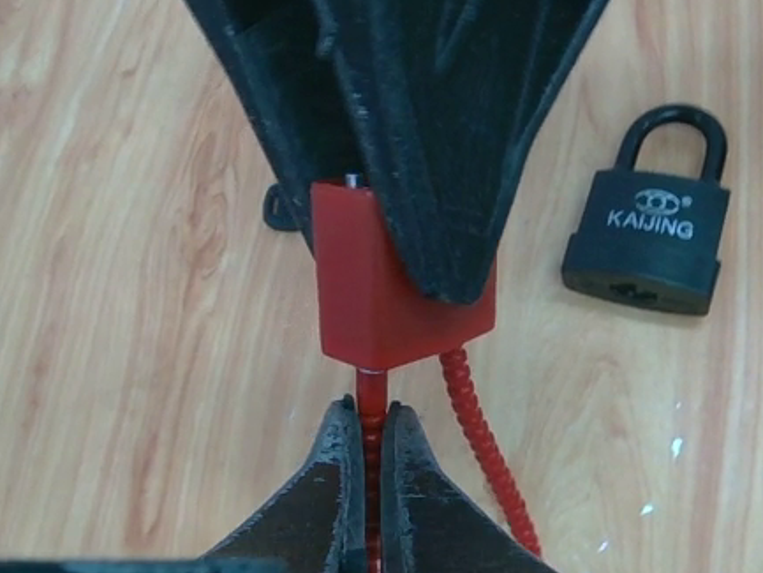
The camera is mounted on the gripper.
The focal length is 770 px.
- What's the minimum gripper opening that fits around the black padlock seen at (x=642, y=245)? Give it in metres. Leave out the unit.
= 0.051
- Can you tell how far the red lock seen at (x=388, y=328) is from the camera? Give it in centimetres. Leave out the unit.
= 12.2
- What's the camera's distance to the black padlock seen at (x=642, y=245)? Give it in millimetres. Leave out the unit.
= 287
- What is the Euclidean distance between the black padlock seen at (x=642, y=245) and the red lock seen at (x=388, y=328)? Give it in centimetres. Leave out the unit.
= 19.4
